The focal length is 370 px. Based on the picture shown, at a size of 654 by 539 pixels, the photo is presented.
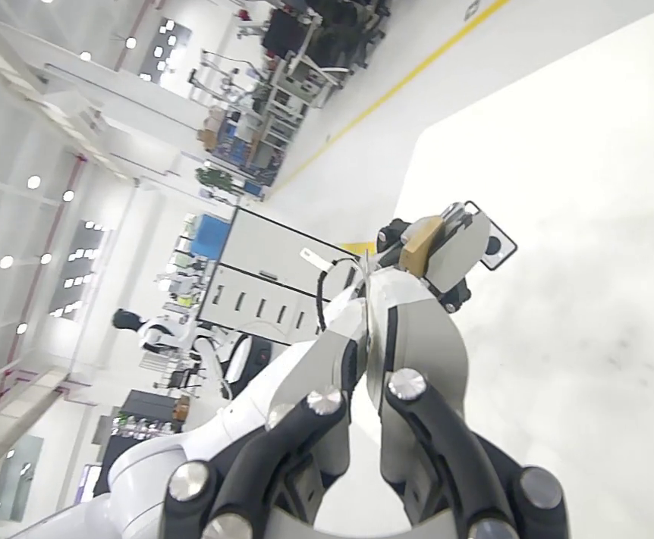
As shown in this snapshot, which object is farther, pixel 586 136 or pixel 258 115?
pixel 258 115

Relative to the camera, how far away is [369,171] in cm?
303.5

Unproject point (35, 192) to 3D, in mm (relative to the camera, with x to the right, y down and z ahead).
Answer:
(-3815, -1024, 4934)

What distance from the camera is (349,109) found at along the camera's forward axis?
4.337 m

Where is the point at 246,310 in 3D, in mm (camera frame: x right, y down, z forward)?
(-438, 236, 2127)

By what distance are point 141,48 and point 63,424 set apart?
5.831m

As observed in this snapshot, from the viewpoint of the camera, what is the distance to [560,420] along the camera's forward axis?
0.306m

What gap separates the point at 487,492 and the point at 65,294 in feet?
22.935

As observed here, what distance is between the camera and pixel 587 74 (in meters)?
0.417

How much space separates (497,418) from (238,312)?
1.868 m

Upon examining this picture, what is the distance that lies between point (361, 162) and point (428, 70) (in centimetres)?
88.6

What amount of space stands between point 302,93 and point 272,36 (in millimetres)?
805

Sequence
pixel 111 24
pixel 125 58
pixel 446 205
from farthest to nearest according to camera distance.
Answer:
pixel 125 58 > pixel 111 24 > pixel 446 205

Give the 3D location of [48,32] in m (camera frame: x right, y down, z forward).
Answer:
(-2.988, -2.554, 4.034)

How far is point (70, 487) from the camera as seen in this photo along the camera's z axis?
17.288 feet

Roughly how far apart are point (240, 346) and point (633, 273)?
2.986m

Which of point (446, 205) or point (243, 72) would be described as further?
point (243, 72)

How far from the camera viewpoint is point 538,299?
373 millimetres

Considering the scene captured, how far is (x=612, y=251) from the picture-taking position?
31.9 centimetres

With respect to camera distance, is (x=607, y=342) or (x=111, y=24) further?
(x=111, y=24)

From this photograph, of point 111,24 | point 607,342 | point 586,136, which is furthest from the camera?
point 111,24

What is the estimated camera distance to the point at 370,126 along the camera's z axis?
3.429m

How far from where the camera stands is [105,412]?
5.757m
